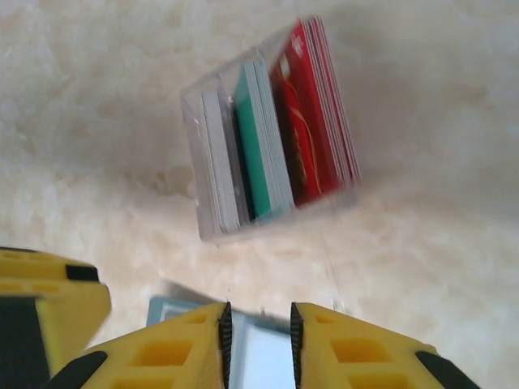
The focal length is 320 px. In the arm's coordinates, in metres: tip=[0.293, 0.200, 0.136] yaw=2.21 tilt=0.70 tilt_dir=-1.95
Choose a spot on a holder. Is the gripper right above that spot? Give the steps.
Holder: pixel (263, 357)
Spot straight below the gripper: (340, 275)
Gap right in the picture ≈ -0.054 m
Gap up in the picture ≈ -0.057 m
Picture right, in the arm's axes = (cos(yaw), sin(yaw)) = (cos(2.21), sin(2.21)) = (-0.597, 0.803)
Picture up, in the arm's axes = (-sin(yaw), cos(yaw)) = (-0.803, -0.597)
Move = gap right × picture right + gap up × picture up = -0.054 × (-0.597, 0.803) + (-0.057) × (-0.803, -0.597) = (0.078, -0.009) m
Target = tip + move = (0.293, 0.200) + (0.078, -0.009) = (0.371, 0.191) m
Distance to move = √(0.078² + (-0.009)²) = 0.079 m
Lined up (within 0.02 m)? 0.079 ≥ 0.02, so no
